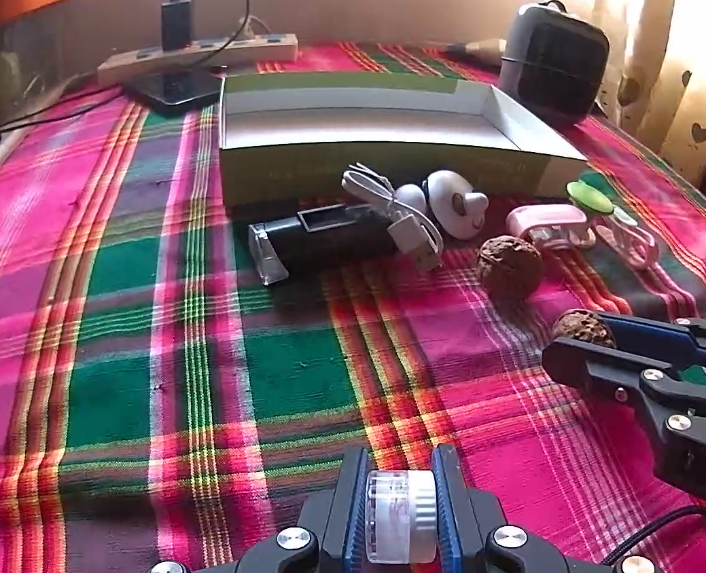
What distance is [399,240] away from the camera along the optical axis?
18.7cm

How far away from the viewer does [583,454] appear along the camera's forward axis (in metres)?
0.134

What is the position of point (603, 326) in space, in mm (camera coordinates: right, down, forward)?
(102, 13, 149)

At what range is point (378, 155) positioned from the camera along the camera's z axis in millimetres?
222

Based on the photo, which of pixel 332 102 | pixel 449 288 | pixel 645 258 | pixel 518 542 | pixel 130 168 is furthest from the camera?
pixel 332 102

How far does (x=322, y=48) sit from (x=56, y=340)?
1.774 feet

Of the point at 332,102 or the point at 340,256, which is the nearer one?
the point at 340,256

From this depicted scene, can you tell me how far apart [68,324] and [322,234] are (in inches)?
4.88

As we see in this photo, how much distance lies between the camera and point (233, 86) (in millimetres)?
301

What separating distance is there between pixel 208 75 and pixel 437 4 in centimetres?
44.4

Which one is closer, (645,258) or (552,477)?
(552,477)

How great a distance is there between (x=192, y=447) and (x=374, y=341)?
81mm

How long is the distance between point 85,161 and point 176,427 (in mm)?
245

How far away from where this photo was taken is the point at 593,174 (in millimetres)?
323

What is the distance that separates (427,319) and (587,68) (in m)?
0.392

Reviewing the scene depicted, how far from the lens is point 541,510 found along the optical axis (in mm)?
117

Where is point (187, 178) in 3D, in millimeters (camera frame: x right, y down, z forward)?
(-105, -70, 245)

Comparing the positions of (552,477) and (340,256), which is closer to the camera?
(552,477)

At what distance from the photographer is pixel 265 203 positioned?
0.742ft

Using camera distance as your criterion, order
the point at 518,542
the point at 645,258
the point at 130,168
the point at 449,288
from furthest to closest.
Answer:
the point at 130,168
the point at 645,258
the point at 449,288
the point at 518,542

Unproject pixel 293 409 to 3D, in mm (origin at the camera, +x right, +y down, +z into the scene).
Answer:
(-21, 42, 142)

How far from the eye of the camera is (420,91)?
0.345 m

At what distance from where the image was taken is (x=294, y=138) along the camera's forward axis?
289mm
